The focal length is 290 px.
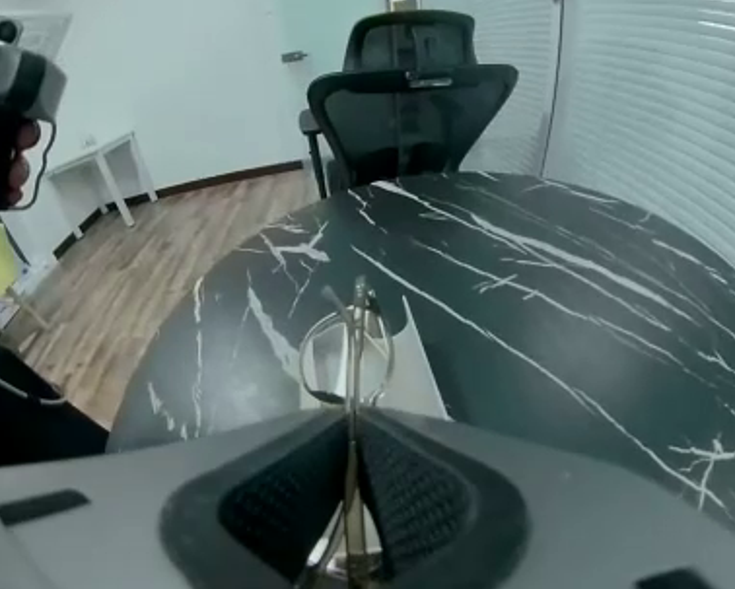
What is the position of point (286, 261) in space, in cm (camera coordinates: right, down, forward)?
(-10.3, -4.1, 36.2)

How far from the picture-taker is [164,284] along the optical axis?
145.4 cm

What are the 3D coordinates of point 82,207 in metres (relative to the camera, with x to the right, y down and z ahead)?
(-2.693, -0.765, 1.983)

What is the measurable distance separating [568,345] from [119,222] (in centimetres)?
314.9

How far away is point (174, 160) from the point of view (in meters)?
2.187

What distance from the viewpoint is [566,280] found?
0.297 m

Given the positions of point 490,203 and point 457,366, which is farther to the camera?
point 490,203

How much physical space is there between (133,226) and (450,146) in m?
2.553

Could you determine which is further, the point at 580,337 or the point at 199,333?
the point at 199,333

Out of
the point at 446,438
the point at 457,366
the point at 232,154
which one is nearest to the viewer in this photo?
the point at 446,438

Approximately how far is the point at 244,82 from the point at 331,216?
7.826ft

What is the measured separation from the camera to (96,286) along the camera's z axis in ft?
4.812

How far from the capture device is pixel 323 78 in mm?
511

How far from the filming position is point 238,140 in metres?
2.211

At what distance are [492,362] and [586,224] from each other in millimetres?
297

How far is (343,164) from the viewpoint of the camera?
809 millimetres

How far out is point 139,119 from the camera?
1884 mm
